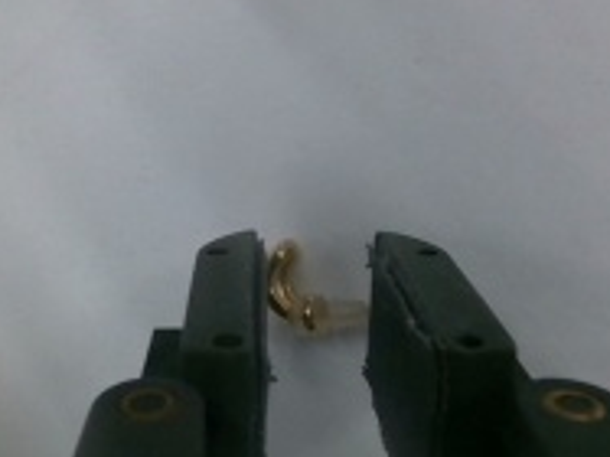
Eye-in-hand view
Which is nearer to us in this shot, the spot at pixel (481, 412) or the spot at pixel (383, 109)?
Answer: The spot at pixel (481, 412)
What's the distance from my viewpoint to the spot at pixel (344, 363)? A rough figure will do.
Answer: 115 mm
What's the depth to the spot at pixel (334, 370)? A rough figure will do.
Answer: 115 mm
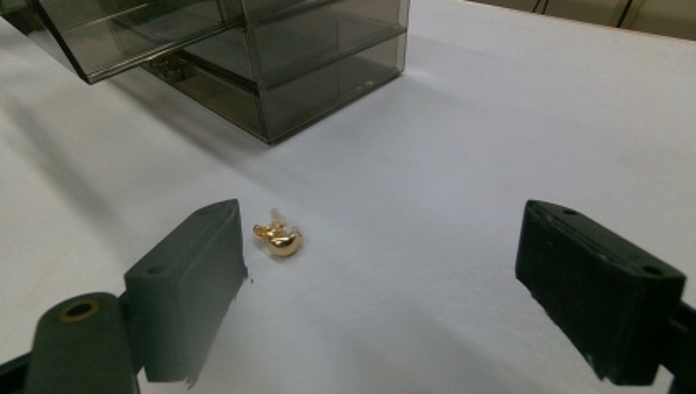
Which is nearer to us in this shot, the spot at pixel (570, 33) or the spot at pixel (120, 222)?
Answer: The spot at pixel (120, 222)
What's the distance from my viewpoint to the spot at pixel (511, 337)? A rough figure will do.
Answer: 127 mm
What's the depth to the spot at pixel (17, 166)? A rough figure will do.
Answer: 214 mm
